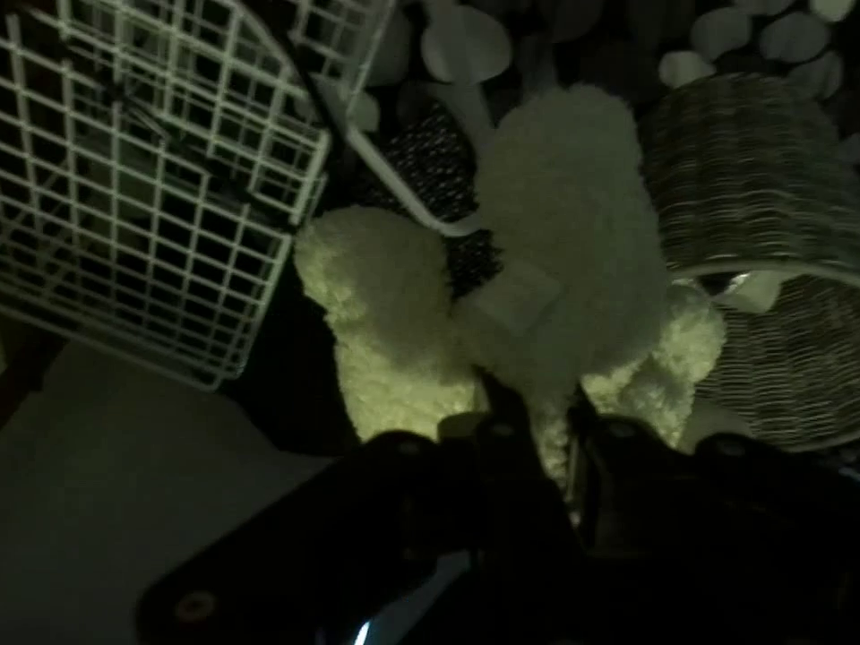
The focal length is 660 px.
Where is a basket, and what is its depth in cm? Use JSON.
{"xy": [752, 180], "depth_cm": 51.5}
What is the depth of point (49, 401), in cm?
128.5
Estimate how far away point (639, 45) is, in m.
0.612
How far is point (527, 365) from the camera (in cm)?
14.6
